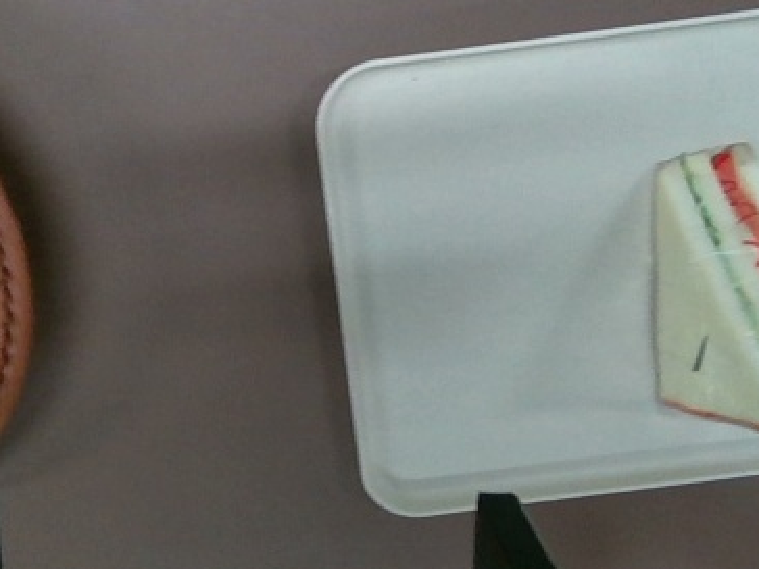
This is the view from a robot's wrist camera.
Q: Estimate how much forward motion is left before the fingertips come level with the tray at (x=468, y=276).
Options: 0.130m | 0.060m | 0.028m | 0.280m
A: 0.280m
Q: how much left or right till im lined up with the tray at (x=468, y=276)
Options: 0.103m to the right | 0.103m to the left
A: 0.103m to the right
